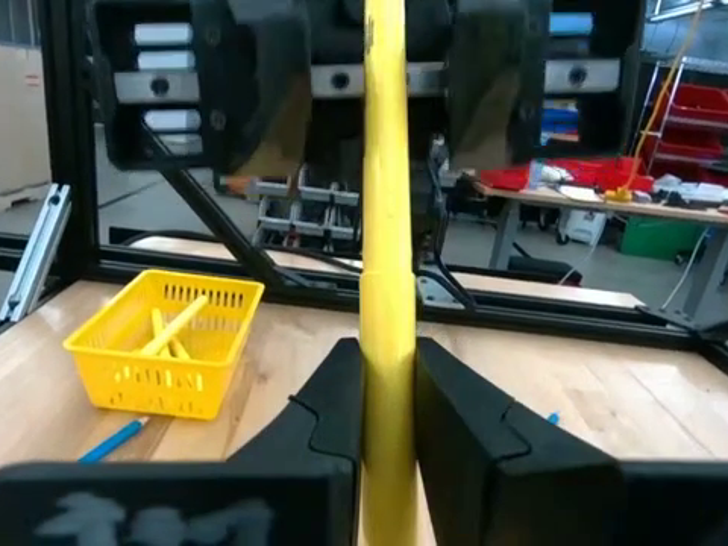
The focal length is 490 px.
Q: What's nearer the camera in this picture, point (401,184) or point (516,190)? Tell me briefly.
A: Between point (516,190) and point (401,184), the nearer to the camera turns out to be point (401,184).
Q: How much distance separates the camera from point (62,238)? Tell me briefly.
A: Point (62,238) is at a depth of 0.508 m.
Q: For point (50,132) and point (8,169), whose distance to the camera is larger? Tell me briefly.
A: Depth comparison of point (50,132) and point (8,169): the farther is point (8,169).
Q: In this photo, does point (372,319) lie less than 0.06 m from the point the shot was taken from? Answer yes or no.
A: No.
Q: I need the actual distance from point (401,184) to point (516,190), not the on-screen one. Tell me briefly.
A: The direct distance between point (401,184) and point (516,190) works out to 2.181 m.
